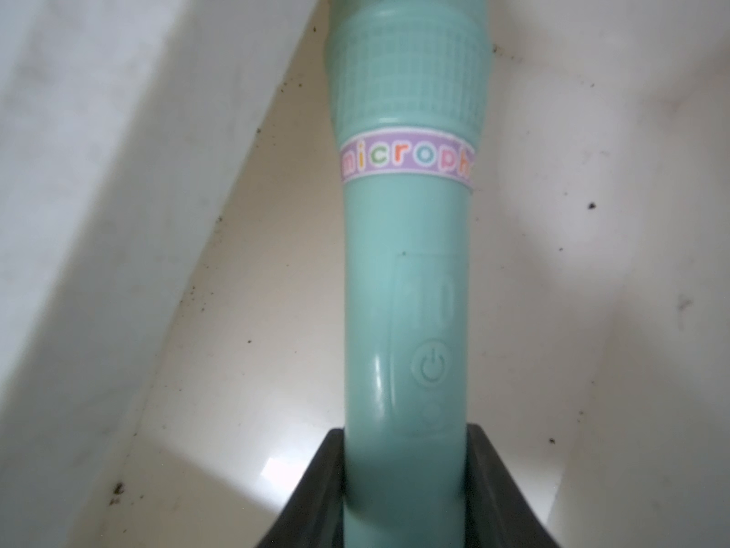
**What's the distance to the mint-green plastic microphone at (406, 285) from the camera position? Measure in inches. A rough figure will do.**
It's roughly 3 inches from the lens.

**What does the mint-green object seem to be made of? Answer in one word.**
Plastic

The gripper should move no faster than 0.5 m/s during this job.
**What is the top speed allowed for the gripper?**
0.5 m/s

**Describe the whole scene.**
A mint-green toy microphone with a purple label lies in or over a pale container with raised sides. Dark gripper fingers are on either side of its handle at the bottom of the view. Small dark specks are scattered over the pale surface.

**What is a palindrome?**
A palindrome is a word or phrase that reads the same forwards and backwards.

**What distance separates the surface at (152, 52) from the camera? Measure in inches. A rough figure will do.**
Roughly 2 inches.

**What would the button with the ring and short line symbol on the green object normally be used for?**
It is normally used to turn the device on or off.

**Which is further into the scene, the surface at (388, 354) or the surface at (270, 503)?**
The more distant is the surface at (270, 503).

